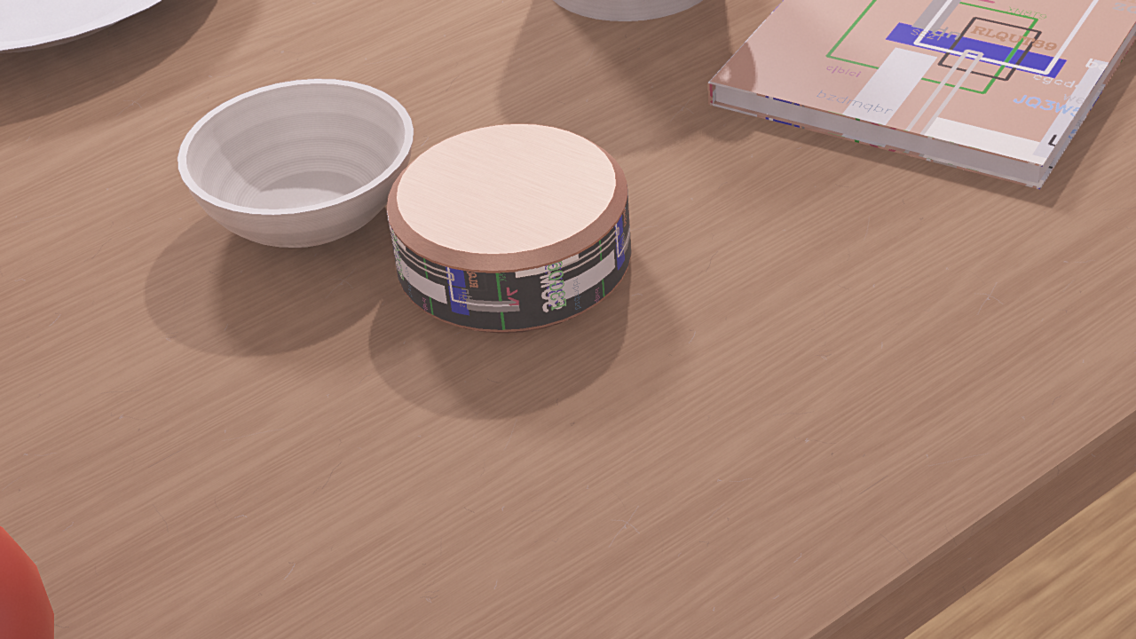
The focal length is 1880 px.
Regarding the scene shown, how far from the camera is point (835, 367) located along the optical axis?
0.626 meters

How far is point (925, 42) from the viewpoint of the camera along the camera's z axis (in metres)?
0.755

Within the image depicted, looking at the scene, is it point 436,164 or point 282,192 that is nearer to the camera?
point 436,164

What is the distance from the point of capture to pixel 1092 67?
73.3 cm

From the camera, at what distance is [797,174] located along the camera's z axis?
0.711 m

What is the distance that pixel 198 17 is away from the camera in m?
0.833

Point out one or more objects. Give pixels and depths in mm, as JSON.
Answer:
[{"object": "bowl", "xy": [297, 161], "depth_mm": 729}]

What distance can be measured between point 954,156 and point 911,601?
21.0 centimetres

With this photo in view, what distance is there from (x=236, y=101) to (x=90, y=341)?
113mm

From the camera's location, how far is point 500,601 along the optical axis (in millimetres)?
558

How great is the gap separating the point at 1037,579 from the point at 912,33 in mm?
774

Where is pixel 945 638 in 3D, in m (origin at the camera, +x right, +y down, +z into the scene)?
(0.280, 0.237, 1.396)

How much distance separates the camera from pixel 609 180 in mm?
657

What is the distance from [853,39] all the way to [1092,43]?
0.308 feet

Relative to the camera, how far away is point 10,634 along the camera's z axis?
493 mm

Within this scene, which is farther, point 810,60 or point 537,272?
point 810,60

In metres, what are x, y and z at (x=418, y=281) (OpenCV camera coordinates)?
(-0.052, -0.013, 0.649)

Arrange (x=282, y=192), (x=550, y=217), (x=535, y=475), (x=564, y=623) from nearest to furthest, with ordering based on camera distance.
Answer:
(x=564, y=623) → (x=535, y=475) → (x=550, y=217) → (x=282, y=192)
